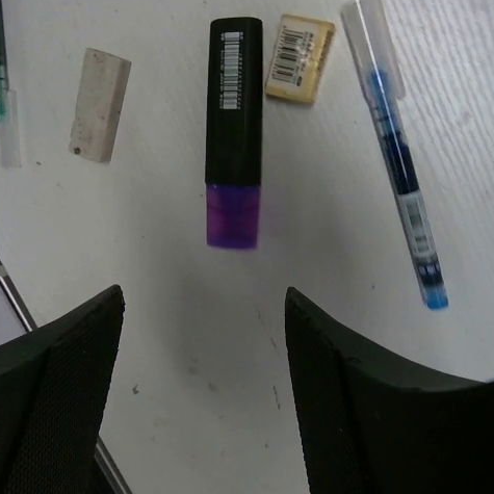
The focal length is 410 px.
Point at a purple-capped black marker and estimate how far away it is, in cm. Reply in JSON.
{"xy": [232, 131], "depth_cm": 18.7}
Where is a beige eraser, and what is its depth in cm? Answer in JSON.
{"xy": [300, 59], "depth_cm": 17.1}
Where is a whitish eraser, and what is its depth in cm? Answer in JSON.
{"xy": [100, 120], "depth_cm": 20.9}
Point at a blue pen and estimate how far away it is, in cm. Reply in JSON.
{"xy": [401, 162], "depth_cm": 17.4}
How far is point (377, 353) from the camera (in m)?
0.088
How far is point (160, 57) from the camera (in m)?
0.201
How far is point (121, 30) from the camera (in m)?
0.202
